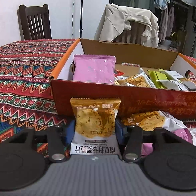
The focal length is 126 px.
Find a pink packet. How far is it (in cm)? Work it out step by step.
Pixel: (94, 69)
Endpoints: (75, 67), (114, 70)
Size in pixels = sqrt((114 - 75)**2 + (70 - 67)**2) = 39 px
True size ~ 6.4 cm
Depth = focal length * true size / size in pixels = 126 * 6.4 / 39 = 20.7 cm
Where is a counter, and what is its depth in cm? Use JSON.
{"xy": [12, 81], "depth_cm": 26.5}
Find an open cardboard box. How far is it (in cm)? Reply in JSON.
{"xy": [130, 95], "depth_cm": 15.9}
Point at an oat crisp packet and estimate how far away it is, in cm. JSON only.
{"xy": [95, 121], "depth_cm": 13.5}
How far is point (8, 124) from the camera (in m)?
0.166
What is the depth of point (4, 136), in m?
0.147
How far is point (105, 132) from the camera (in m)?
0.127
